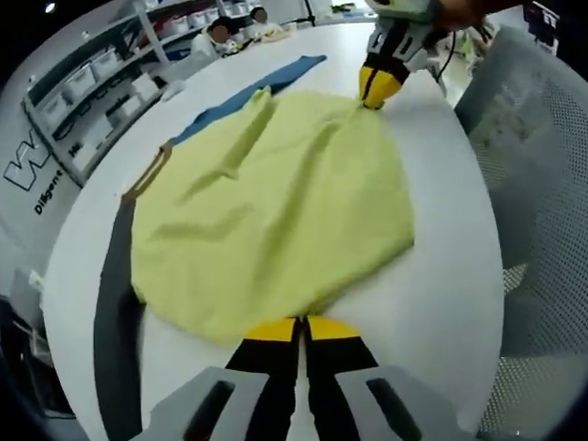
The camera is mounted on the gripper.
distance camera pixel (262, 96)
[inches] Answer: 12 in
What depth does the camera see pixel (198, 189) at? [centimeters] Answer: 21 cm
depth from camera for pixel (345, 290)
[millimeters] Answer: 130 mm
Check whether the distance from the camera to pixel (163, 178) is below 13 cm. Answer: no
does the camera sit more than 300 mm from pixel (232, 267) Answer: no
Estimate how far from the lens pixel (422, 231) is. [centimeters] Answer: 14 cm
